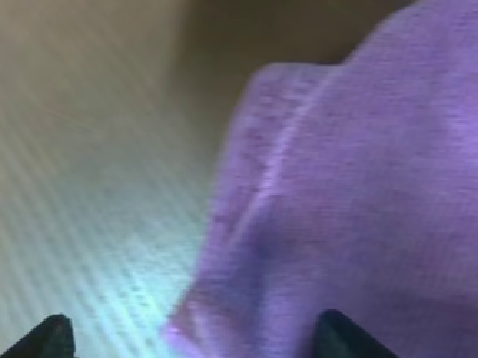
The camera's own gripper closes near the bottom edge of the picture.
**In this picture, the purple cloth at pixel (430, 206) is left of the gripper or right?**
Right

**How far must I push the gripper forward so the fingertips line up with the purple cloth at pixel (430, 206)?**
Around 1.6 centimeters

